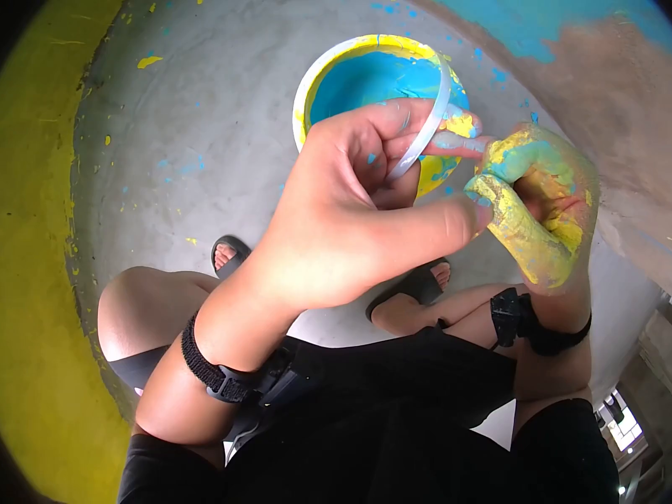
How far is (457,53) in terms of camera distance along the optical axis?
1.426ft

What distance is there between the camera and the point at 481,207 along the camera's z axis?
9.6 cm

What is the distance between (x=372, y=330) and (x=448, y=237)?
72.5cm

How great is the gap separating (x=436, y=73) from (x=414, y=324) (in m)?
0.456

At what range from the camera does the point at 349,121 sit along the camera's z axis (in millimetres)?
110

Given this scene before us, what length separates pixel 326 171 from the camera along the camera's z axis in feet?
0.358

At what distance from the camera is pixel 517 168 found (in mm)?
93

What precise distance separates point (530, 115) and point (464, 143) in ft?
2.240

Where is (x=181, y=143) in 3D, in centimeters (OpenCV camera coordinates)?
(-38.9, -26.8, 51.7)

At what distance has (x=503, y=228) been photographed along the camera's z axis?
0.100 m

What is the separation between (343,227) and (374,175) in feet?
0.215

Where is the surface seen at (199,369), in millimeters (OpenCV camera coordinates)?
(-93, 78, 144)

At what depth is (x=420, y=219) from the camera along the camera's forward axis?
8.7 centimetres

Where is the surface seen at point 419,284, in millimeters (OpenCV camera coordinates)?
(221, 88, 661)

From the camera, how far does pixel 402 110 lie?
112 millimetres

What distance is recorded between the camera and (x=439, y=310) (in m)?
0.466

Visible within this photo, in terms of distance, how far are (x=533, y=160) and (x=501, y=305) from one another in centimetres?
15.8
